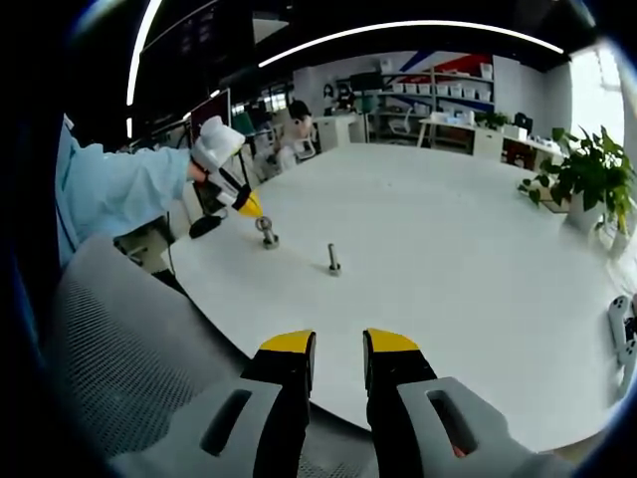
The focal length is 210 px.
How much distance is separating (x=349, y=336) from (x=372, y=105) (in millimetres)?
4298

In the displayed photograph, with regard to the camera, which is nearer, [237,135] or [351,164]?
[237,135]

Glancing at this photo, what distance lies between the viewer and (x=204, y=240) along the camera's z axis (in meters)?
0.52

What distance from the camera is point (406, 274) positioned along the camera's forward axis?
0.33 meters

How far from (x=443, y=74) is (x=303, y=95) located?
3.91 meters

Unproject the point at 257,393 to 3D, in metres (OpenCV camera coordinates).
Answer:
(-0.025, 0.051, 0.051)

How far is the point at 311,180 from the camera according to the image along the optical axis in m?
0.75

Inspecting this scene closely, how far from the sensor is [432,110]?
4.05 m

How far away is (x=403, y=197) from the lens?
0.55 metres

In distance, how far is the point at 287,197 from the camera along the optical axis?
65.1 cm

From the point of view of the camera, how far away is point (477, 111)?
10.932 feet

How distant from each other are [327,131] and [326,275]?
12.024 feet

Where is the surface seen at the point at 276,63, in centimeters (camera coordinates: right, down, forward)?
(-164.2, -507.3, 438.0)

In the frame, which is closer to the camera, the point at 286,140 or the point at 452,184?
the point at 452,184

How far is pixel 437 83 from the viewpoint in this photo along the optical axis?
11.689 ft

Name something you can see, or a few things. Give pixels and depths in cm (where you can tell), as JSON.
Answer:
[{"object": "bolt", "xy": [267, 233], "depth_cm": 42.8}, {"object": "light blue sleeve", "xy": [109, 189]}]

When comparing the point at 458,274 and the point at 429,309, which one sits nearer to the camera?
the point at 429,309

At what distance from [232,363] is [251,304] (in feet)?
0.36
